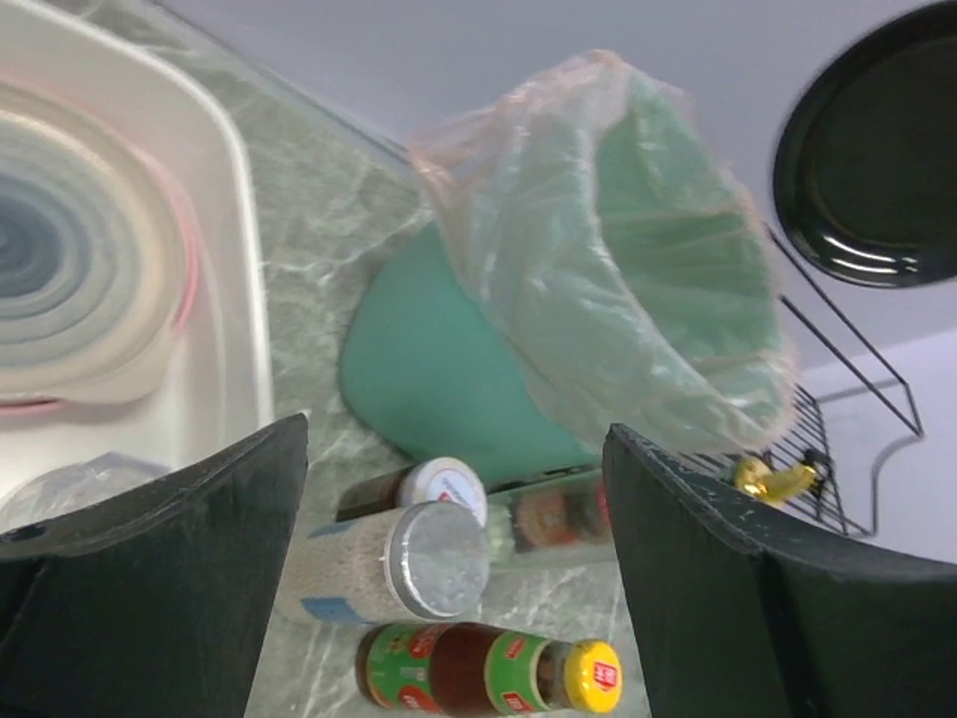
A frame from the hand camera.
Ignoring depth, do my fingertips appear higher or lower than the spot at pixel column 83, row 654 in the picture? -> In the picture, the fingertips appear higher than the spot at pixel column 83, row 654.
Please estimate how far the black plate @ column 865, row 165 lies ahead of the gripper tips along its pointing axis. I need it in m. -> Close to 0.221 metres.
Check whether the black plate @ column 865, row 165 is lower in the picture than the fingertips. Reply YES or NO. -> NO.
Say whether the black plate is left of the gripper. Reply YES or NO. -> NO.
